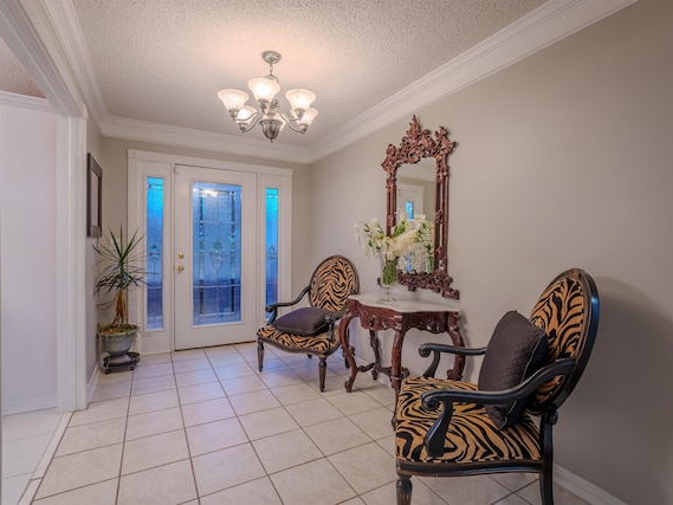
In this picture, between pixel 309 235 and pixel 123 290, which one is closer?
pixel 123 290

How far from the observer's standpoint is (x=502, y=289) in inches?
84.1

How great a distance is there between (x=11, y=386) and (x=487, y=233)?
3482mm

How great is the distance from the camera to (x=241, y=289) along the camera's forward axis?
4.19 metres

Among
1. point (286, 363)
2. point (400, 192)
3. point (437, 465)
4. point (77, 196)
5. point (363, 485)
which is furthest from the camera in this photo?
point (286, 363)

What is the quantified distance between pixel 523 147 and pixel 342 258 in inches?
80.3

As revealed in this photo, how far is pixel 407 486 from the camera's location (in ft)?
4.55

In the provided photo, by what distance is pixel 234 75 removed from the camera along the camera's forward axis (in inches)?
97.5

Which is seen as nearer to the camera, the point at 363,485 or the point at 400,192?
the point at 363,485

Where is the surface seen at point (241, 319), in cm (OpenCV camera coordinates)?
(-116, 82, 420)

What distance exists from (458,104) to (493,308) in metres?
1.39

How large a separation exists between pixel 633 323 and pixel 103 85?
12.1 feet

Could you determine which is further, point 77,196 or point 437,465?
point 77,196

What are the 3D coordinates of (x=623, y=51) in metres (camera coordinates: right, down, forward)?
(1.30, -0.91, 1.61)

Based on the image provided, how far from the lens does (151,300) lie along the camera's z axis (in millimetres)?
3710

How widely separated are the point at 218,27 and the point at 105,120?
213cm

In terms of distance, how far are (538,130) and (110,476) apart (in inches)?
115

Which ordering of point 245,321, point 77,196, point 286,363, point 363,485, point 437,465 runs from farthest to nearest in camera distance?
point 245,321
point 286,363
point 77,196
point 363,485
point 437,465

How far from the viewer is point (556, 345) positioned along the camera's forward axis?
1471mm

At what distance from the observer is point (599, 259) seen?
1.69m

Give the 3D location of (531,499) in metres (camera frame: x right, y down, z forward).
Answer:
(0.94, 1.19, 1.70)

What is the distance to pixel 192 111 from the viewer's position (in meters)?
3.21

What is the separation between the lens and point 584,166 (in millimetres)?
1739
